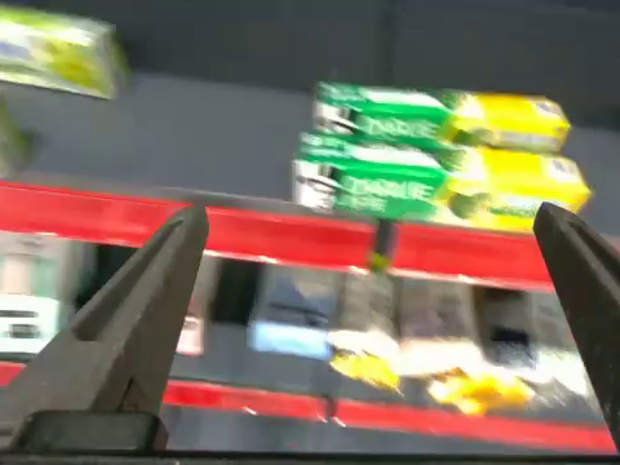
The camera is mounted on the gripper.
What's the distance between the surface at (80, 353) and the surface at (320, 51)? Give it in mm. ~434 mm.
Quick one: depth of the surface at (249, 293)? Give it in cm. ~72.8 cm.
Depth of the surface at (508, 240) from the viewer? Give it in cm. ~29.0 cm.
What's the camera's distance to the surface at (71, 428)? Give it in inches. ~2.4 in.
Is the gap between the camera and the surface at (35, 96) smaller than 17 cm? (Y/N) N.
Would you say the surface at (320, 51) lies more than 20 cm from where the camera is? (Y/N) Y.
